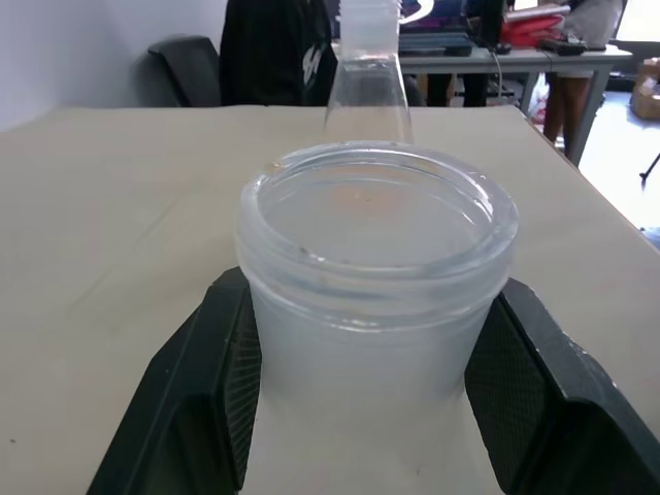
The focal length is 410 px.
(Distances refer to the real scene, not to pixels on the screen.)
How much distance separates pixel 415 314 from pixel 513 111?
70.8cm

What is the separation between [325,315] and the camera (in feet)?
0.204

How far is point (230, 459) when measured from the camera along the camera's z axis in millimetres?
63

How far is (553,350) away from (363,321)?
0.029 meters

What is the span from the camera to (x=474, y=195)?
82 mm

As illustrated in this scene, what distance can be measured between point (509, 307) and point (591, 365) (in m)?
0.014

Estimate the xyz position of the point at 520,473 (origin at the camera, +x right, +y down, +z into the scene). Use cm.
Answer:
(3.0, 3.6, 6.4)

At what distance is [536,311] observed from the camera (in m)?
0.068

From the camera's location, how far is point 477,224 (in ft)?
0.249

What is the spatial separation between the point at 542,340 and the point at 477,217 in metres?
0.026

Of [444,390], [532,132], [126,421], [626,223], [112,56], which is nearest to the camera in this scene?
[126,421]

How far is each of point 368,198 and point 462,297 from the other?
3.2 cm

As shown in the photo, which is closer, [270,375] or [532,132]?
[270,375]

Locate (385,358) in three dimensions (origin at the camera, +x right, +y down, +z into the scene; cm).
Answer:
(0.9, 1.8, 6.6)

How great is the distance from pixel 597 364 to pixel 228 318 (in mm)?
58

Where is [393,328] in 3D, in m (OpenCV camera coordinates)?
(0.010, 0.012, 0.062)

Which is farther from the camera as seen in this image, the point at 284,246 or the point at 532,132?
the point at 532,132

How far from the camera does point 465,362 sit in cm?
7.8

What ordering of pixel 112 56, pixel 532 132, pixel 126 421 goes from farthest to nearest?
pixel 112 56, pixel 532 132, pixel 126 421

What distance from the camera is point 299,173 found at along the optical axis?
0.293ft

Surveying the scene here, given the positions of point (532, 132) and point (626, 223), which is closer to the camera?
point (626, 223)

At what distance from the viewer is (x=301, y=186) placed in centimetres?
8.8

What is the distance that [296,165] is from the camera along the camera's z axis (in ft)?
0.295
